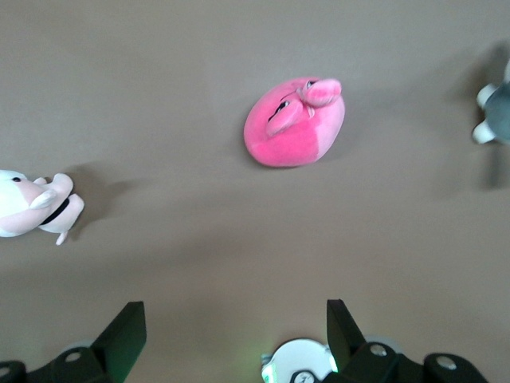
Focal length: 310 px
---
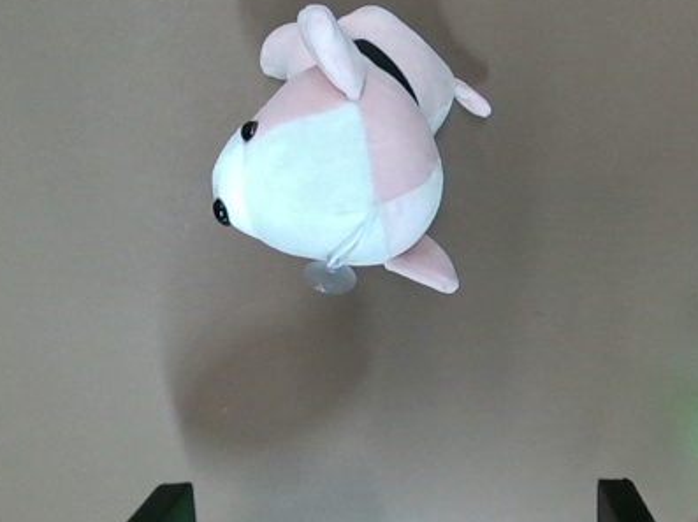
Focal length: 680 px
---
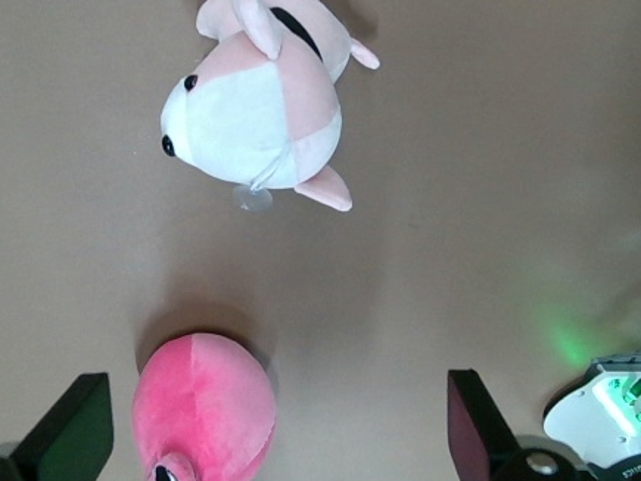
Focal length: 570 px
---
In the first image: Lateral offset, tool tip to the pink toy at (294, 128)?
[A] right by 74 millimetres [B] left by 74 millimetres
[A]
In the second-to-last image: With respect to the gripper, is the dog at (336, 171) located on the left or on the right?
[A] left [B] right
[A]
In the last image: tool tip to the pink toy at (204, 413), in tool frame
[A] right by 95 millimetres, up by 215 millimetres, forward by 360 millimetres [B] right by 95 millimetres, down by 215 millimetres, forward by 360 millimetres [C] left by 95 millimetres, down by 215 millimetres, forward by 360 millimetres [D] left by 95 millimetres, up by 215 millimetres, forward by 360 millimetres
[C]
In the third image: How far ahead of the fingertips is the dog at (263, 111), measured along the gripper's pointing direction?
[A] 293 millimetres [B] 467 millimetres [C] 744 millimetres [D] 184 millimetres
[D]
